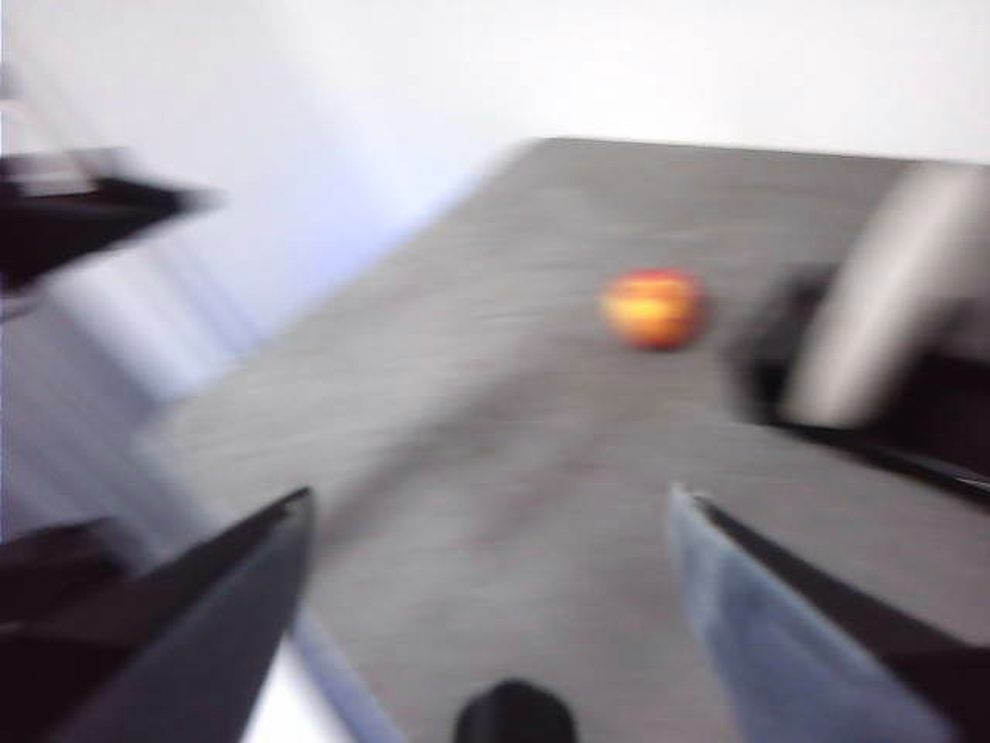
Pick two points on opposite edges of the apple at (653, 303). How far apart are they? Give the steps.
Actual size ≈ 7.5 cm
Opposite edges: (653, 268), (653, 350)
Apparent size = 350 − 268 = 82 px
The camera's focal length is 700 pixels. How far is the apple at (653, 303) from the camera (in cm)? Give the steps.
Depth = focal length × actual size ÷ apparent size = 700 × 7.5 ÷ 82 = 64.0 cm
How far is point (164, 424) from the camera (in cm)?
88.8
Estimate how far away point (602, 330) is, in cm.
70.7
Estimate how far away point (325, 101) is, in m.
1.391
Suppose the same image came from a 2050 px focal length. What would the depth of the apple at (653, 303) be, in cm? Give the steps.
Depth = focal length × actual size ÷ apparent size = 2050 × 7.5 ÷ 82 = 187.5 cm
